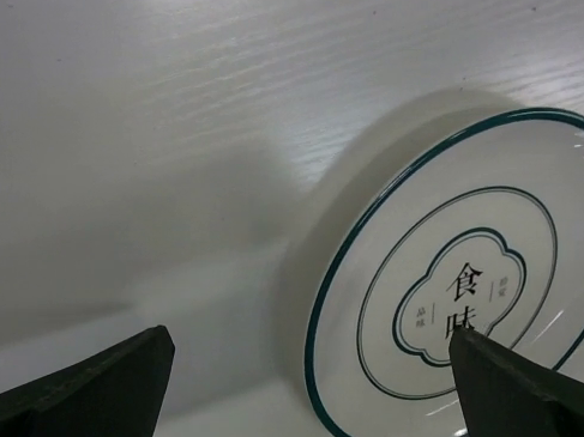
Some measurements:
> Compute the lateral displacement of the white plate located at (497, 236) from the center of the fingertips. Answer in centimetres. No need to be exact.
8 centimetres right.
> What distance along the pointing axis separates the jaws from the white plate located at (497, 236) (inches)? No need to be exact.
I'd say 3 inches.
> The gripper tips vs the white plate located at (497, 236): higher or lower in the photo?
The gripper tips are lower in the photo.
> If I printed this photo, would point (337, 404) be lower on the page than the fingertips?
Yes.
